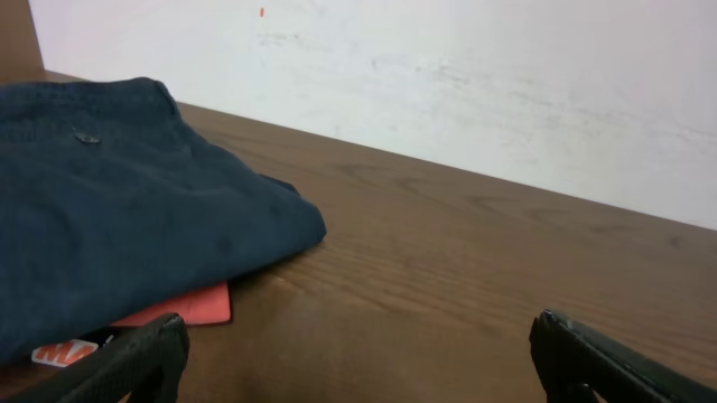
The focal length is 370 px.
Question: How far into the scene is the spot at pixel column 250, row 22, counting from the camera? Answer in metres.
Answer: 0.532

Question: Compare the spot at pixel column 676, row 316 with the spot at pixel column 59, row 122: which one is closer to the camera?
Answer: spot at pixel column 59, row 122

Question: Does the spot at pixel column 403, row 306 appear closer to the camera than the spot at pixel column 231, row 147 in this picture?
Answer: Yes.

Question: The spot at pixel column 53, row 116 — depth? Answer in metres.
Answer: 0.304

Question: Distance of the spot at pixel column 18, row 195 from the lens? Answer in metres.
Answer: 0.201

